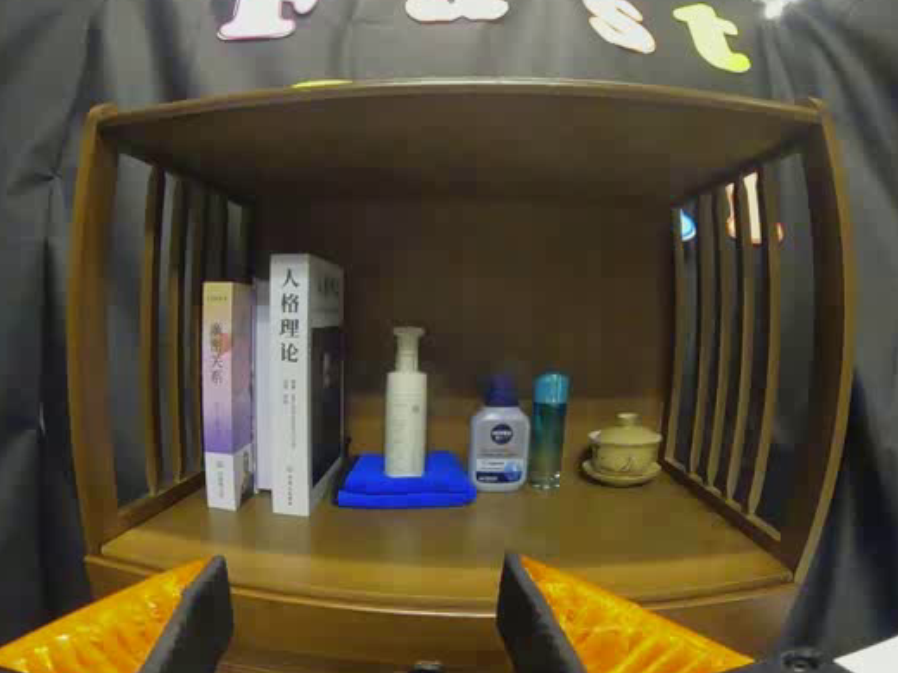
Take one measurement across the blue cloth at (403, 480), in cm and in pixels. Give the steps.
Physical size ≈ 12.8 cm
Edge pixels: (343, 482), (466, 478)
Size in the image = √((466 − 343)² + (482 − 478)²) = 123 px
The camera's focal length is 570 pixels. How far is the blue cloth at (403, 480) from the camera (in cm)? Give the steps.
Depth = focal length × physical size ÷ size in the image = 570 × 12.8 ÷ 123 = 59.3 cm
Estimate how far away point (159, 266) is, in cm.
52.6
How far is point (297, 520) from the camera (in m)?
0.50
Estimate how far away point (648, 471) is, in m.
0.59
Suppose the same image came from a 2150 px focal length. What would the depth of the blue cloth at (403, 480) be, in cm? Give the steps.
Depth = focal length × physical size ÷ size in the image = 2150 × 12.8 ÷ 123 = 223.7 cm
